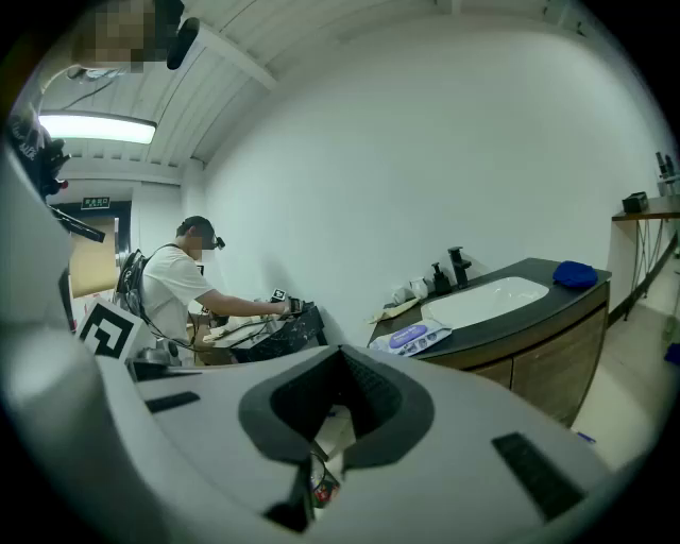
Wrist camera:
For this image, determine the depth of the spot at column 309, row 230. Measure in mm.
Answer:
939 mm.
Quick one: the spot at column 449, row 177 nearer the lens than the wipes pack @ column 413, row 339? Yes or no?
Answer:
No.
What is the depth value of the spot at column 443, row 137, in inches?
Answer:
22.7 in.
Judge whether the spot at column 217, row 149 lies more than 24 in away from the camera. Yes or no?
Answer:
Yes.
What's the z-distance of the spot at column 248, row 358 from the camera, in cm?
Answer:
53.8 cm.
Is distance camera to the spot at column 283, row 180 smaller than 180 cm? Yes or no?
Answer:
Yes.
